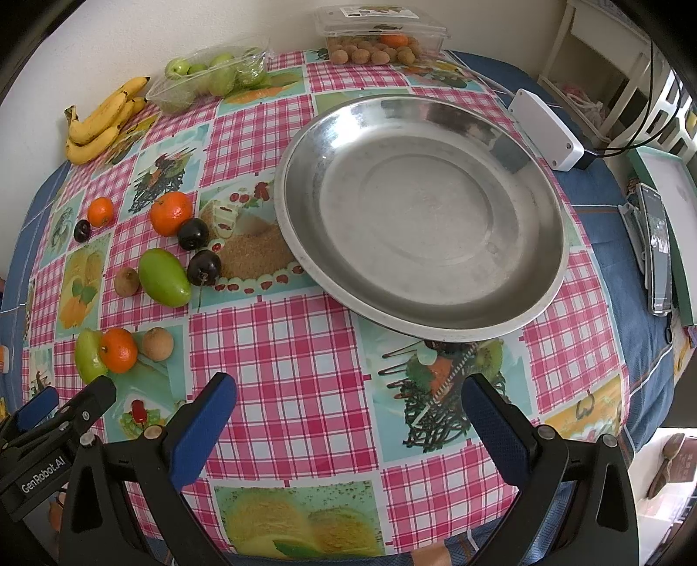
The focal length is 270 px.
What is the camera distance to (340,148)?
213mm

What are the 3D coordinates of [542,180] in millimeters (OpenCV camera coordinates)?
(174, -106, 174)

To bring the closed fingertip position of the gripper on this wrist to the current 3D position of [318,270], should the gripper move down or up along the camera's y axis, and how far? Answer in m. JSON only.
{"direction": "up", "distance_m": 0.053}

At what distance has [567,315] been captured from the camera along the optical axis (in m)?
0.17

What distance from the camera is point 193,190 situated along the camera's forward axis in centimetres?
21.5

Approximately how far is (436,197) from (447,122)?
0.10 m

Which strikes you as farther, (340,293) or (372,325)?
(372,325)

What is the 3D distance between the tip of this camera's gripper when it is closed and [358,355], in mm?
40

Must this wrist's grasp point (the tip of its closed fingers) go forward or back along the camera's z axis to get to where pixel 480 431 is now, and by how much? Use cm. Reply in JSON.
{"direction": "back", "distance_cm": 4.5}

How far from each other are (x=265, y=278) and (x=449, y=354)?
0.454 ft

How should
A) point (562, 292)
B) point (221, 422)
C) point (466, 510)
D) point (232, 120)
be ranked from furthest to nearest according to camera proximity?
point (232, 120) → point (562, 292) → point (466, 510) → point (221, 422)

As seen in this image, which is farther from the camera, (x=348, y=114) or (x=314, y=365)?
(x=348, y=114)

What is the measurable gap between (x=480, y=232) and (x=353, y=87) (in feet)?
0.77

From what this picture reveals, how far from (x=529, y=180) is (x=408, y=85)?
198 millimetres

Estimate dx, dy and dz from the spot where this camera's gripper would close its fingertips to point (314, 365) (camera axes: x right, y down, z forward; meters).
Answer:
(-0.022, 0.006, 0.038)

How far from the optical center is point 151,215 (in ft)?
0.57

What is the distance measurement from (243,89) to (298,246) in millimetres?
309

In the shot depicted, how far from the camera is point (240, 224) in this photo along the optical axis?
20.1 cm

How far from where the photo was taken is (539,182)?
0.18 metres

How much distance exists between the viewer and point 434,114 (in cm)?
20.9

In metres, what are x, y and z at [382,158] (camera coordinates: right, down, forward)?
(0.032, -0.127, 0.216)

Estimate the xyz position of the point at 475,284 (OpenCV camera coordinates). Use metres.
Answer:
(0.094, -0.011, 0.179)

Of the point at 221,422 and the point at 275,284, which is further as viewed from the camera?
the point at 275,284

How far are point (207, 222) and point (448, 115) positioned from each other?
0.25 metres

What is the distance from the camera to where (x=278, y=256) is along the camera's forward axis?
0.626 ft

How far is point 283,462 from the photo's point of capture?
14.8 centimetres

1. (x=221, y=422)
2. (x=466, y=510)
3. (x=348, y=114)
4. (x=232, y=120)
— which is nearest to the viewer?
(x=221, y=422)
